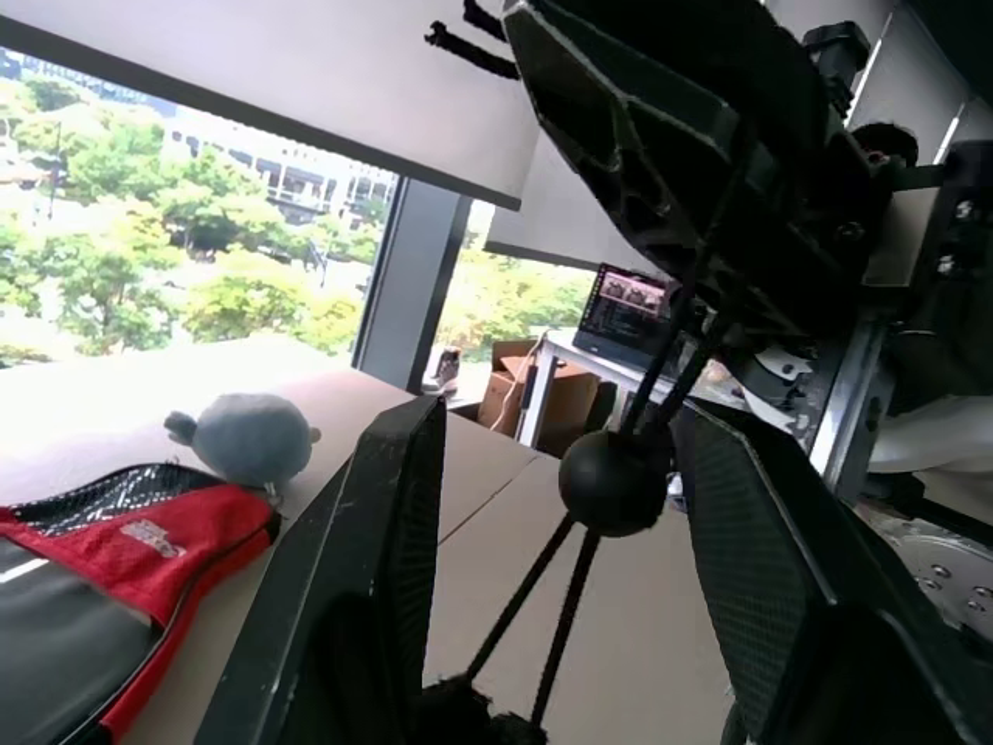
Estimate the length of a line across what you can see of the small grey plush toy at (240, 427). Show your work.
Physical size ≈ 7.7 cm
Opposite edges: (210, 403), (298, 472)
Size in the image = √((298 - 210)² + (472 - 403)²) = 112 px
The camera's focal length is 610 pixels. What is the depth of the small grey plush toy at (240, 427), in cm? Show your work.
Depth = focal length × physical size / size in the image = 610 × 7.7 / 112 = 41.9 cm
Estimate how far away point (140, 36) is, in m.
0.641
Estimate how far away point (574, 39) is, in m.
0.080
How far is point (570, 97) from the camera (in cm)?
8.8
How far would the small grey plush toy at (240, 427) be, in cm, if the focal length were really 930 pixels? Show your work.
Depth = focal length × physical size / size in the image = 930 × 7.7 / 112 = 63.9 cm
